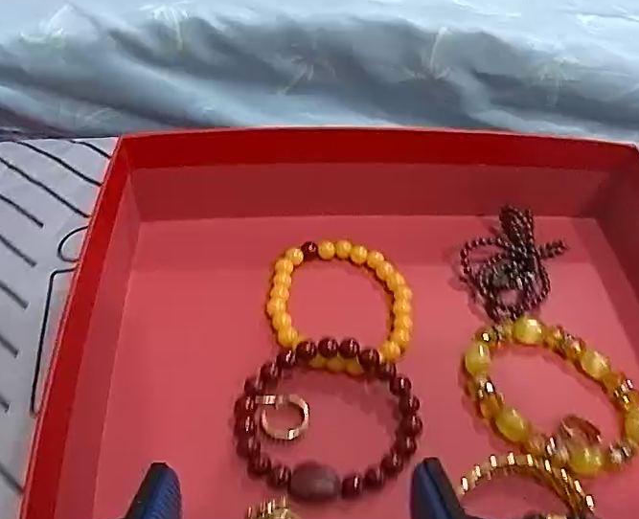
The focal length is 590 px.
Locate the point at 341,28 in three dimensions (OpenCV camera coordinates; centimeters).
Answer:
(1.6, -15.3, 36.9)

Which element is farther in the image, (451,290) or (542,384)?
(451,290)

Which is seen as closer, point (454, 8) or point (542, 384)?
point (542, 384)

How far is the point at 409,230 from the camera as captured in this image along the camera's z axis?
0.888 ft

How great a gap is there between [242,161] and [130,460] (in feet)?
0.435

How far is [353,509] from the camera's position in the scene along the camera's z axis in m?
0.179

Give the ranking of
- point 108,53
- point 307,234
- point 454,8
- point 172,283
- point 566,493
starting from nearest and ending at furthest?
point 566,493
point 172,283
point 307,234
point 108,53
point 454,8

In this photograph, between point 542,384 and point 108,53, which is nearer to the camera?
point 542,384

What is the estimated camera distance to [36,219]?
0.275m

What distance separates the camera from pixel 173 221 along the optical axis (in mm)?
269

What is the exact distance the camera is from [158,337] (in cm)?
22.4

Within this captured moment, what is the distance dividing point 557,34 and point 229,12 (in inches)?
9.11

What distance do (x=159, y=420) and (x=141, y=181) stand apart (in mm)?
110

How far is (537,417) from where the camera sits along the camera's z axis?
20.6cm

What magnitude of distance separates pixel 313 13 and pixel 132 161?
190 mm

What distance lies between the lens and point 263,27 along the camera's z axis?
0.367 meters

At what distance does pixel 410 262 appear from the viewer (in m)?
0.257

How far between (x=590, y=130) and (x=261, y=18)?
251mm

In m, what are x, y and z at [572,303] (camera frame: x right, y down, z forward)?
(0.113, 0.017, 0.246)

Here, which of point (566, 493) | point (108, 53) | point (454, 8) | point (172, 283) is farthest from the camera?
point (454, 8)

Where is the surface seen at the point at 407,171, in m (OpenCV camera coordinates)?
(0.039, -0.039, 0.260)

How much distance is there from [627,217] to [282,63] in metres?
0.239

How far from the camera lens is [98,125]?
1.314 feet
